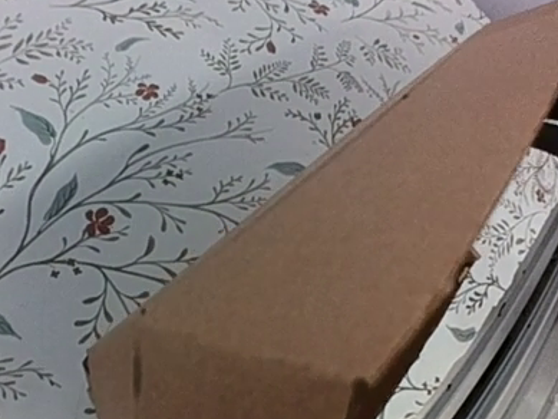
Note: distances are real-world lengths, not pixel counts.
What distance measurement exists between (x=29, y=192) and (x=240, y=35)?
183mm

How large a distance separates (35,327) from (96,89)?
0.451ft

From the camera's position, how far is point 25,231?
0.207 metres

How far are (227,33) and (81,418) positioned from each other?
0.254m

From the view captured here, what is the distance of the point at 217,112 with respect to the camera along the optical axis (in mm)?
284

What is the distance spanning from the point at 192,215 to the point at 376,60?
21.6 centimetres

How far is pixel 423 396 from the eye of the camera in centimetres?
26.1

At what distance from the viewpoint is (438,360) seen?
27.7 cm

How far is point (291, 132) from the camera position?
11.89 inches

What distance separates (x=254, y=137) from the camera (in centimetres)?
28.8

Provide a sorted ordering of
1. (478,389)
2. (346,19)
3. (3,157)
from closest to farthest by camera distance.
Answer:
(3,157)
(478,389)
(346,19)

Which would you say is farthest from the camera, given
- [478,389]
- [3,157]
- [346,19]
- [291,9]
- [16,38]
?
[346,19]

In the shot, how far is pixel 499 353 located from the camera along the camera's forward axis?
305mm

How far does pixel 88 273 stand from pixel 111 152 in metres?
0.067

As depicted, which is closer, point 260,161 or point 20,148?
point 20,148

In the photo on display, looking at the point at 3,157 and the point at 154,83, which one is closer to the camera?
the point at 3,157

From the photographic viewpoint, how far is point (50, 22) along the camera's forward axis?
26.5cm

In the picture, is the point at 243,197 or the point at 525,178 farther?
the point at 525,178

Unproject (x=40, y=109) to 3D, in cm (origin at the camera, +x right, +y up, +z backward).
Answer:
(-12.6, 5.6, -23.7)

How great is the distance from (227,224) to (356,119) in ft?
0.435

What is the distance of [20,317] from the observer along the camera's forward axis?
189mm

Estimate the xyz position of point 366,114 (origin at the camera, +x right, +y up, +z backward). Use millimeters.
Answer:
(63, 68, -341)

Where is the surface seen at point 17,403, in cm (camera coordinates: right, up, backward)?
(-10.9, -8.1, -17.3)
